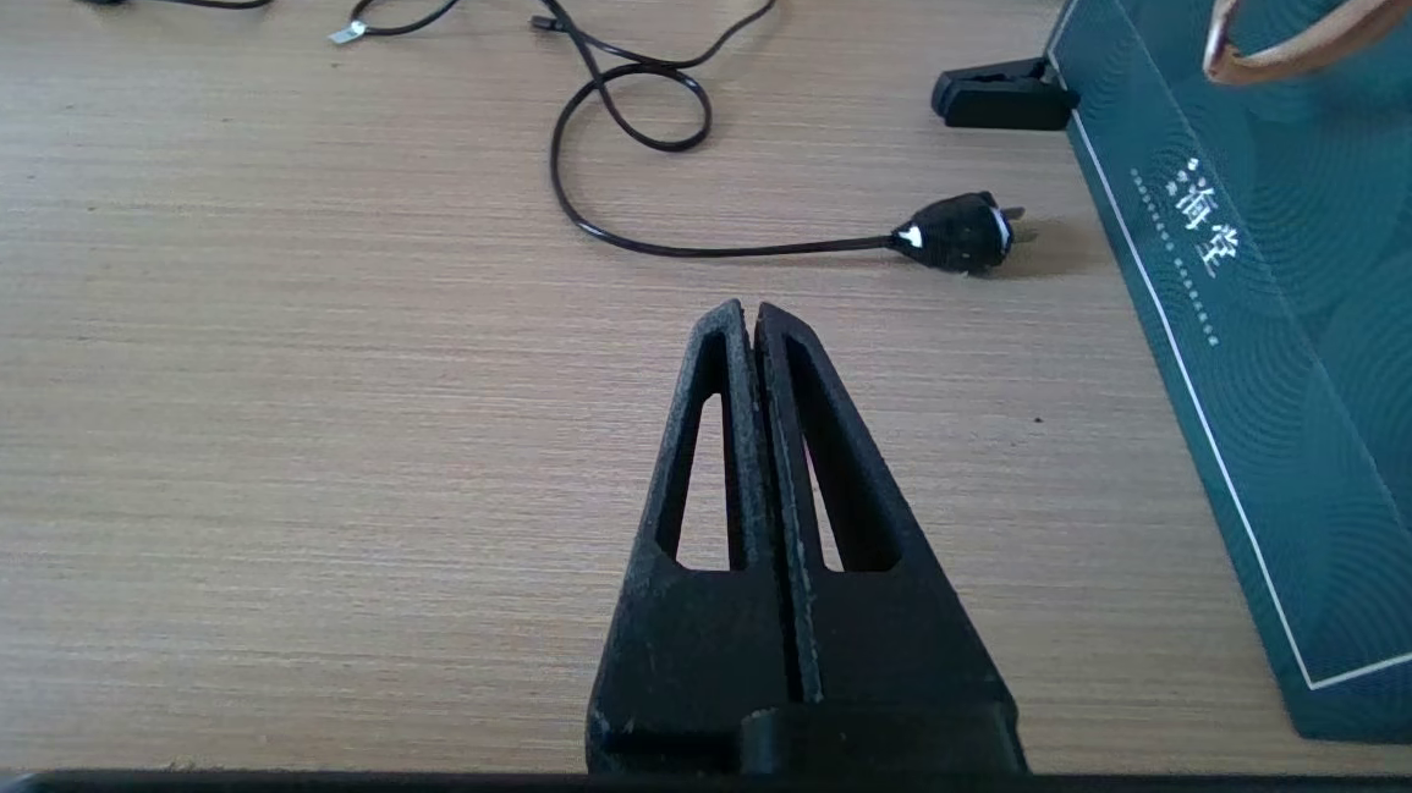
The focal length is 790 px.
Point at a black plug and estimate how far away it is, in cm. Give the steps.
Position in the image: (955, 235)
Opposite edges: (914, 214), (1010, 247)
Size in pixels = sqrt((1010 - 914)**2 + (247 - 214)**2) = 102 px
Real size ~ 4.5 cm
Depth = focal length * real size / size in pixels = 790 * 4.5 / 102 = 34.9 cm
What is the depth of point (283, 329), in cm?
31.3
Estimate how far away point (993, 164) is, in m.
0.393
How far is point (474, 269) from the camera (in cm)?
33.5
